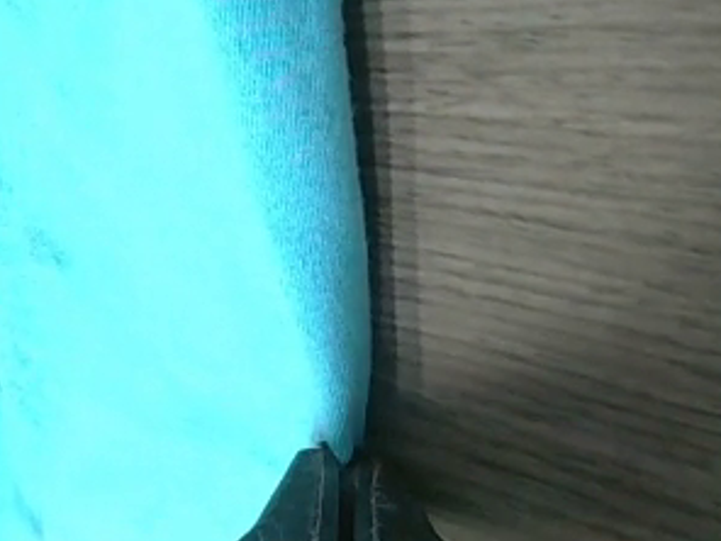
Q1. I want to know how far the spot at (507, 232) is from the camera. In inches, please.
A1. 4.8

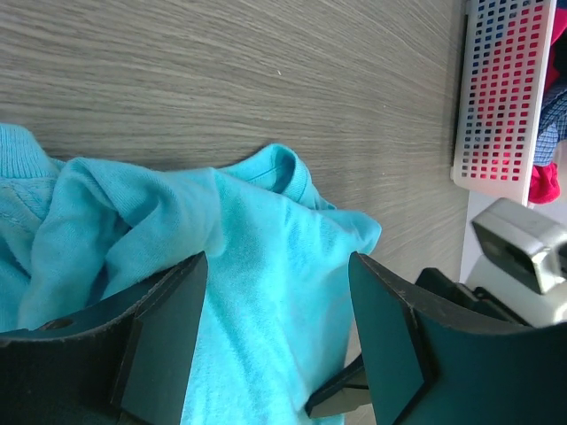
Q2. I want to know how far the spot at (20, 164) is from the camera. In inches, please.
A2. 3.9

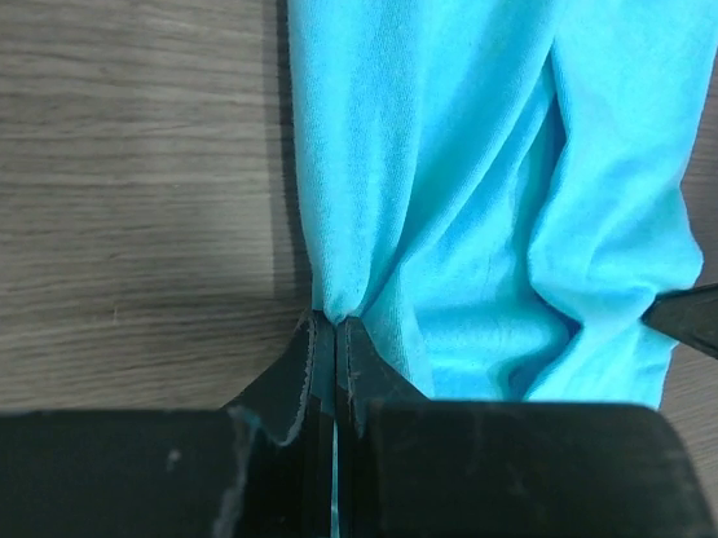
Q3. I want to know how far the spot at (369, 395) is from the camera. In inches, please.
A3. 3.4

